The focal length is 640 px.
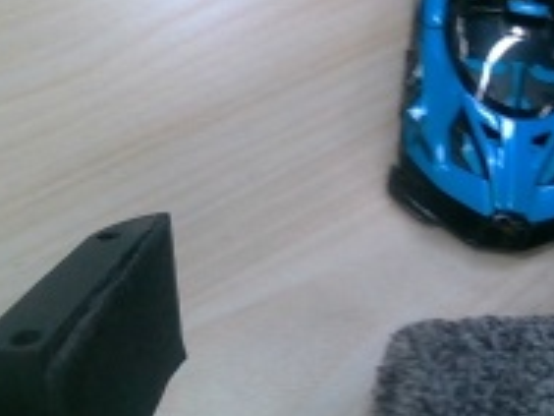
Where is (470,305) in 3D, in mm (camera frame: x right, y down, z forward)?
(54, 27, 173)

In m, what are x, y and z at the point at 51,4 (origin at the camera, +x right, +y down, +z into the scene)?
(-0.078, -0.071, 0.234)

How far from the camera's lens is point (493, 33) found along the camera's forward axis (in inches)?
7.30

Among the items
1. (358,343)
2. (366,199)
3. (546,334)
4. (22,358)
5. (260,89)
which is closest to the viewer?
(22,358)

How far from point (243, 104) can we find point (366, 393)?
10.0cm

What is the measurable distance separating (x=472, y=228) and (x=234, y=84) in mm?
92

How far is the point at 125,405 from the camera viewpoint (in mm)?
81

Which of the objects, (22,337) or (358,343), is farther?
(358,343)

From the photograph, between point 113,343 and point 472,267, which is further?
point 472,267

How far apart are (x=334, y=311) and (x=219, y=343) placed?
0.032 metres

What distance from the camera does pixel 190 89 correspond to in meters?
0.213

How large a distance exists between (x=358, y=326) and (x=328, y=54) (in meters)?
0.098

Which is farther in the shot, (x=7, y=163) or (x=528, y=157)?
(x=7, y=163)

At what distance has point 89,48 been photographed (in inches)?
8.79

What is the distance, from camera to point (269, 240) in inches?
7.29

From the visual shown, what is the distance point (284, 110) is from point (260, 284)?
61mm

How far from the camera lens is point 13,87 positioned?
21.6cm

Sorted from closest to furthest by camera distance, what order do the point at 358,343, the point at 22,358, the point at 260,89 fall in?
the point at 22,358
the point at 358,343
the point at 260,89

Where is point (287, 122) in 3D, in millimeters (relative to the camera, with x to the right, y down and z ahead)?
(4, -27, 206)

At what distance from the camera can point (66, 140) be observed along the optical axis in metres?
0.205

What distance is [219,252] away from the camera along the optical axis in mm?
184

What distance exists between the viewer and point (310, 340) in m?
0.170

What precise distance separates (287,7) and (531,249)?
0.121 meters
